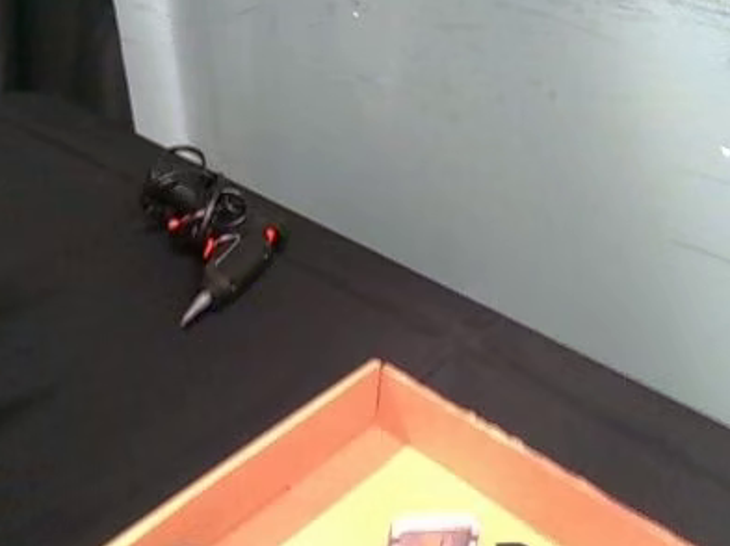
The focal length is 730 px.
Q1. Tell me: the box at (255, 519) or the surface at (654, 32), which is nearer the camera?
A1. box at (255, 519)

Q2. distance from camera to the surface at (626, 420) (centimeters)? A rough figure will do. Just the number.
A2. 41

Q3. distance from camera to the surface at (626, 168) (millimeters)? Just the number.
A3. 680

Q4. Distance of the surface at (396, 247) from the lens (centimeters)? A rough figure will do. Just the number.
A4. 92

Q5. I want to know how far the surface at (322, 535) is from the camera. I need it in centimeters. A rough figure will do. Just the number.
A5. 32

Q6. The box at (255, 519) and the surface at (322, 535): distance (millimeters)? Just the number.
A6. 32

